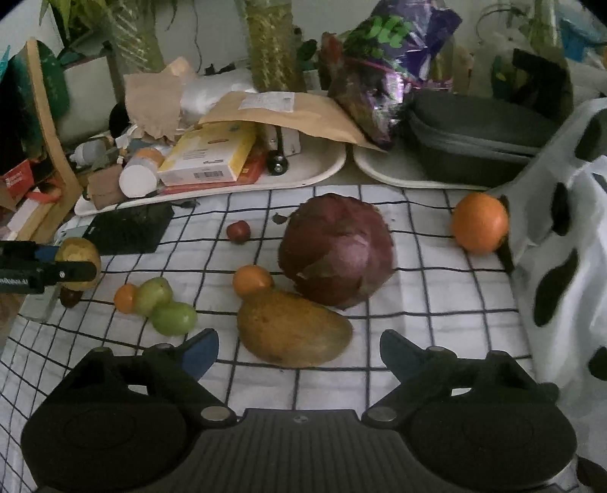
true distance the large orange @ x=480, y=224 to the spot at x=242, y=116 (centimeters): 23
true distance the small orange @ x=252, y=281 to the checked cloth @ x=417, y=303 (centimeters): 12
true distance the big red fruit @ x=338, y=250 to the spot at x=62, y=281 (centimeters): 24
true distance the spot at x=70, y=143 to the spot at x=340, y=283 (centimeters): 101
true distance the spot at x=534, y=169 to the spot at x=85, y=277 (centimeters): 42
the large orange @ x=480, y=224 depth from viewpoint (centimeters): 19
